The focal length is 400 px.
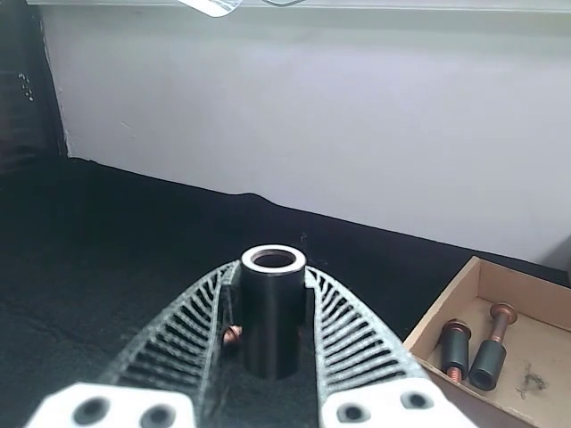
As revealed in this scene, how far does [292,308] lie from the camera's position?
120mm

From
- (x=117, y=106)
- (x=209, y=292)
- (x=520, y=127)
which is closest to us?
(x=209, y=292)

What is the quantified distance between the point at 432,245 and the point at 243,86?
0.327m

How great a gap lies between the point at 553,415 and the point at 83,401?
30.7cm

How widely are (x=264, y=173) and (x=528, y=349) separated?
1.276 ft

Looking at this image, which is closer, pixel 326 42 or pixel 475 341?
pixel 475 341

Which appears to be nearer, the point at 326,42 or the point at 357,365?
the point at 357,365

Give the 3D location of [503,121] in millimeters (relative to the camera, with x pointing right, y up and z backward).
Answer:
(233, 91, -426)

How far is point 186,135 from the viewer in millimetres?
641

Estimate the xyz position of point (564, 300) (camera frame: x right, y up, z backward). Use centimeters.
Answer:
(23.3, -7.6, -33.4)

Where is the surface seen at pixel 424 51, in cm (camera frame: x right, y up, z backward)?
(15.5, 17.0, -44.0)

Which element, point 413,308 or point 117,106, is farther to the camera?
point 117,106

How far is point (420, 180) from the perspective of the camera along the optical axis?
19.19 inches

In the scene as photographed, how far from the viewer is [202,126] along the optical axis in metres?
0.619

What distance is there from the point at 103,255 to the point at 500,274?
0.433 m

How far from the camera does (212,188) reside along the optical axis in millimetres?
655

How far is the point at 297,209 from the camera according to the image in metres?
0.594

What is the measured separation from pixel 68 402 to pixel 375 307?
0.347m

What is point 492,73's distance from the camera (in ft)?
1.365

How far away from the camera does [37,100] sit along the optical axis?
29.07 inches

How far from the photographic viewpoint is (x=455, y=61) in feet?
1.405

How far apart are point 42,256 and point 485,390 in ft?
1.607

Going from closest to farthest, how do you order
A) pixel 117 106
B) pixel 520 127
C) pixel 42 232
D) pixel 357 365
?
pixel 357 365 → pixel 520 127 → pixel 42 232 → pixel 117 106
